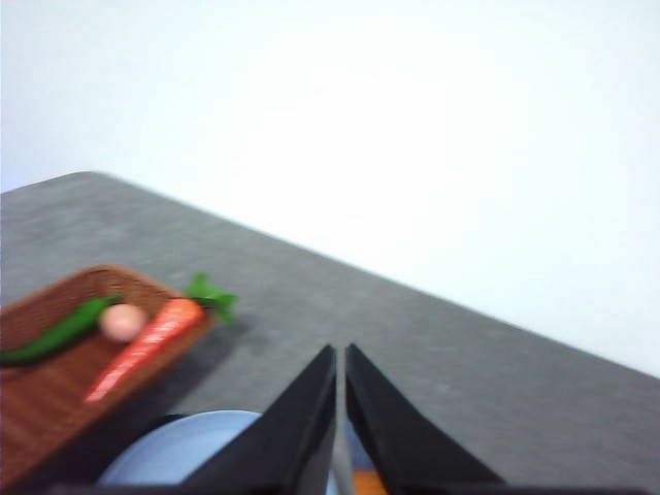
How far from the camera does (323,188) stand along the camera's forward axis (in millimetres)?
773

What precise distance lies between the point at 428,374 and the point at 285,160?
416 millimetres

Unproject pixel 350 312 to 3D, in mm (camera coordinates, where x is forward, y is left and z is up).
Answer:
(697, -18, -101)

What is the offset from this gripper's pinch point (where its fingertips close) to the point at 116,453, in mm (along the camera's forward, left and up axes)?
(323, 213, -168)

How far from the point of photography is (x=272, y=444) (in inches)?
2.93

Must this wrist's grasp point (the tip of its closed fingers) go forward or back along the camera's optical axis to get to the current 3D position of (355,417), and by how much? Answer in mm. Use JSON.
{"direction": "back", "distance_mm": 28}

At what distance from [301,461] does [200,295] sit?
486 mm

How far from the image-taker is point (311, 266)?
79.6 centimetres

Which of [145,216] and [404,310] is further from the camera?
[145,216]

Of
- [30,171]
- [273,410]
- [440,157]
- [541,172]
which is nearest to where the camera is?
[273,410]

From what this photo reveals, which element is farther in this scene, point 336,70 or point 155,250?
point 155,250

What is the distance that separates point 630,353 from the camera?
2.166 feet

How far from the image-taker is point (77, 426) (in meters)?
0.397

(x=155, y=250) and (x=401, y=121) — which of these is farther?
(x=155, y=250)

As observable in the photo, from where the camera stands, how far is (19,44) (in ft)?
3.063

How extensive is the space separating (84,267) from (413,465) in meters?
0.747

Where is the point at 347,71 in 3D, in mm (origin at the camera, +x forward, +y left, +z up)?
(672, -13, 252)

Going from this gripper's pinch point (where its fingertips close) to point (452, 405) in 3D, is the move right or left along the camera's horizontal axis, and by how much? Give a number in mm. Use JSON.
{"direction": "right", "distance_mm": 136}

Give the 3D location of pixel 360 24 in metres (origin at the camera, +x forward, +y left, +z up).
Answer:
(0.637, -0.030, 0.303)

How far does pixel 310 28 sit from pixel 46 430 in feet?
1.929

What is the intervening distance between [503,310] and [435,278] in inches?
4.45

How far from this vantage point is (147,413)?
490 mm

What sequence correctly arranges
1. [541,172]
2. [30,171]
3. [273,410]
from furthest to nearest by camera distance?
1. [30,171]
2. [541,172]
3. [273,410]

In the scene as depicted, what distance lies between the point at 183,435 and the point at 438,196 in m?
0.460

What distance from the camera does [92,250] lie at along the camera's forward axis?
747mm

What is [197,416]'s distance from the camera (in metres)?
0.456

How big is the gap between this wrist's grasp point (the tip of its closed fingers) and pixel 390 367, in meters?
0.502
